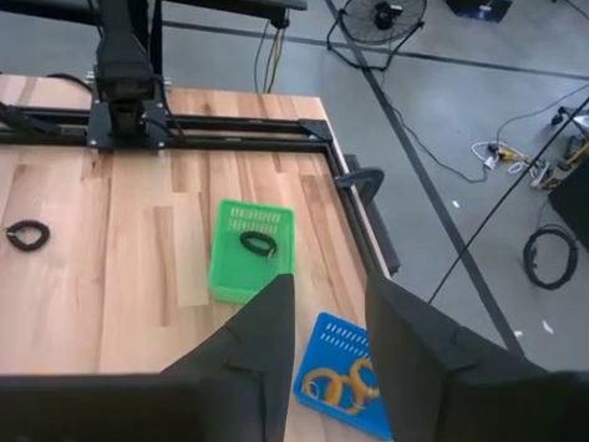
**the surface at [394, 32] further from lens than the surface at [533, 333]
True or false?**
True.

**Is it the surface at [577, 25] or the surface at [303, 116] that's farther from the camera?**
The surface at [577, 25].

**In this image, which is closer: the surface at [391, 84] or the surface at [178, 77]?**
The surface at [178, 77].

